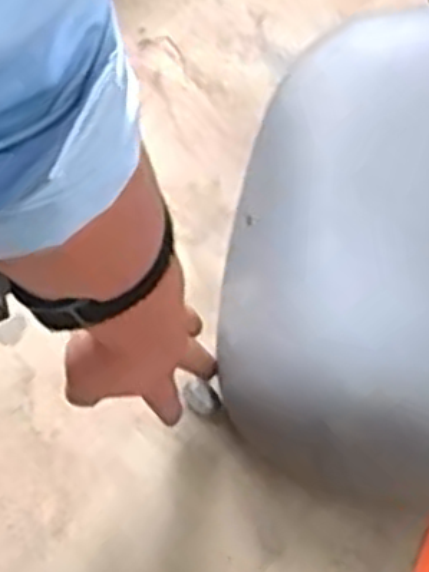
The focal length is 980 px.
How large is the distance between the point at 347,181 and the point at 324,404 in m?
0.154

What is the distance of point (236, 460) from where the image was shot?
68.1 cm

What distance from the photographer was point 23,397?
723 millimetres

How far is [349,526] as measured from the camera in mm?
652

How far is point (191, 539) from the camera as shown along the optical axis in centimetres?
66.0

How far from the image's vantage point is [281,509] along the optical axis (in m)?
0.663

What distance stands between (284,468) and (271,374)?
64 mm

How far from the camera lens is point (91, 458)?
69.6 cm

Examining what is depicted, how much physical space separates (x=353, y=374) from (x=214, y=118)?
11.65 inches

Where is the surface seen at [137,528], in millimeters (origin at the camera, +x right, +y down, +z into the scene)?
(-53, 165, 668)

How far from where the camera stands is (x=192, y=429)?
0.694m

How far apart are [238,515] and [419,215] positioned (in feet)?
0.777

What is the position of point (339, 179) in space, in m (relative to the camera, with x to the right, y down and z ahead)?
(0.086, -0.073, 0.674)

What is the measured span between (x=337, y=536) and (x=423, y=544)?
5.6cm

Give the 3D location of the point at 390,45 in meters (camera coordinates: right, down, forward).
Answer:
(0.131, -0.178, 0.720)

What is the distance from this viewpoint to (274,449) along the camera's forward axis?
0.674 m

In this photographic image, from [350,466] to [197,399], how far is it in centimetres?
11.9

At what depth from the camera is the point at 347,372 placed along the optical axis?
2.164 ft
